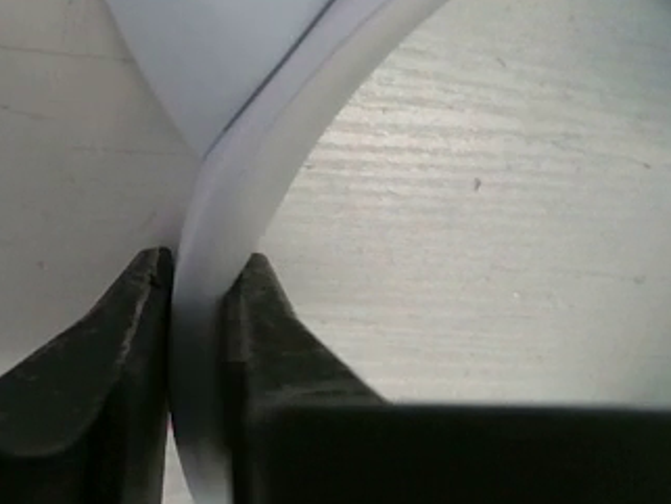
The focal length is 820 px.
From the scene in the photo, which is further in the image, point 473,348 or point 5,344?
point 473,348

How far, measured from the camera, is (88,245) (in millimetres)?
143

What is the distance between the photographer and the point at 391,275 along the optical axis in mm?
160

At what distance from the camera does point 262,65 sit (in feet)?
0.353

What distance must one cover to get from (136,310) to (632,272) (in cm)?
10.5

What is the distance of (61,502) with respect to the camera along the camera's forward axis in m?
0.056

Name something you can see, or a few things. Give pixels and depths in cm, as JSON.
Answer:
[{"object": "headband", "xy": [302, 97], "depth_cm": 10.8}]

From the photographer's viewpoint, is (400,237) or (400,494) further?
(400,237)

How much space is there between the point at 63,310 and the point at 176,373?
35 millimetres

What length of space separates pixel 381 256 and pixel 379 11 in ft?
0.203

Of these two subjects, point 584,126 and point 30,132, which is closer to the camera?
point 30,132

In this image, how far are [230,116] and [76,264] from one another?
4.9 centimetres

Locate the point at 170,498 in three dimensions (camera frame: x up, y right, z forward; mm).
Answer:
(-51, -35, 173)

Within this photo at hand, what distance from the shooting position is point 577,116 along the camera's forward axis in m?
0.152

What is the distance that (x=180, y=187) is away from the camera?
0.141 metres

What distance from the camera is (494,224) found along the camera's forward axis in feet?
0.523

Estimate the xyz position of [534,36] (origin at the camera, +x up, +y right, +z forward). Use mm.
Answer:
(37, 34, 143)

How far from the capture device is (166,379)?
0.126m
